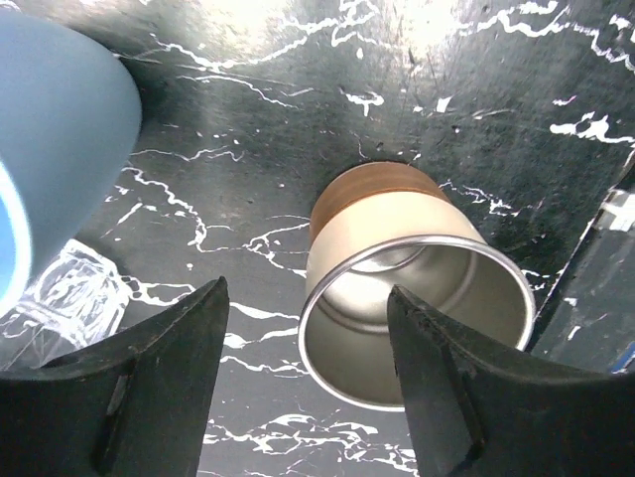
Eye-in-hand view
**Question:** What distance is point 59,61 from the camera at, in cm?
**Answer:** 11.2 centimetres

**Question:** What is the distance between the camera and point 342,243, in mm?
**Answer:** 127 millimetres

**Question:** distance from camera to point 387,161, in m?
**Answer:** 0.183 metres

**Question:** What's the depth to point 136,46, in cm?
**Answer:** 15.8 centimetres

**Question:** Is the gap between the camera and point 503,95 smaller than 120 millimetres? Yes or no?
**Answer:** No

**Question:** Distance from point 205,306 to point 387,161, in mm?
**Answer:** 110 millimetres

